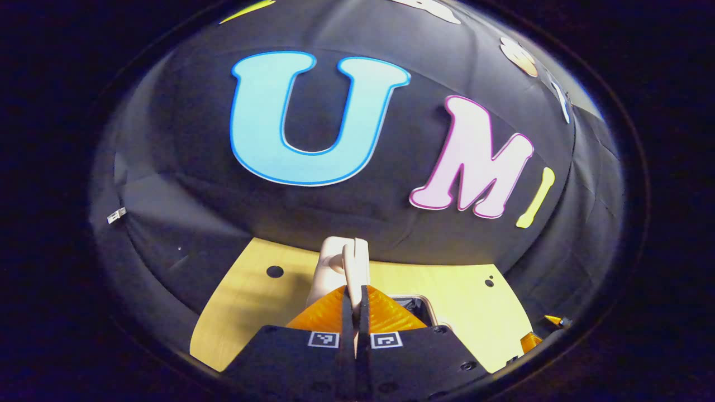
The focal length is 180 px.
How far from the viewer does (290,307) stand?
38.3cm

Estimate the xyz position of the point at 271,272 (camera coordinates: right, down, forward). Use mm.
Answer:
(-260, 233, 468)

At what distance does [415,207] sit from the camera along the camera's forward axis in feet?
1.341

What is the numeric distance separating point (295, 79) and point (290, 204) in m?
0.305

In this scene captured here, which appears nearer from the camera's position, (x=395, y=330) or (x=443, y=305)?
(x=395, y=330)

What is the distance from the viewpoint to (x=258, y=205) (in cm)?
39.9

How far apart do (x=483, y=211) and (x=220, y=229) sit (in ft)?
2.684

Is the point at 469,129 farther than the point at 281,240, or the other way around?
the point at 281,240

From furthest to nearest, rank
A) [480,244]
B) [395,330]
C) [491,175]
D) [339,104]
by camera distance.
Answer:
[480,244], [491,175], [339,104], [395,330]

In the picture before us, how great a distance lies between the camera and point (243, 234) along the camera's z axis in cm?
51.2

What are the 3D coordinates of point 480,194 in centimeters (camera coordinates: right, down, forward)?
(32.7, -3.5, 38.7)

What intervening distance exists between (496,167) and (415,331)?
47.0 cm

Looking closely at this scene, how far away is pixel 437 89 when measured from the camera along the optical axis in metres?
0.251

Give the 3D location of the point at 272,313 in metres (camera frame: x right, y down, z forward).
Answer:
(-0.219, 0.320, 0.349)

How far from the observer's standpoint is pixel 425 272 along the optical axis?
59.4cm

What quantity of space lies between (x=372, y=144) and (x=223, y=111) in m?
0.322

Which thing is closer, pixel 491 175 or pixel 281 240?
pixel 491 175

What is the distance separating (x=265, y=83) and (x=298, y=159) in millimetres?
186

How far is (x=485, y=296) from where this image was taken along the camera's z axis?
484 millimetres

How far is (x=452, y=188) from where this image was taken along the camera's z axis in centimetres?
37.9

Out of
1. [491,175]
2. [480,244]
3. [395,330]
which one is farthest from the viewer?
[480,244]

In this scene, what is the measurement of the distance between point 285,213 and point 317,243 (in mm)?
157

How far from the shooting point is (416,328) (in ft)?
0.226
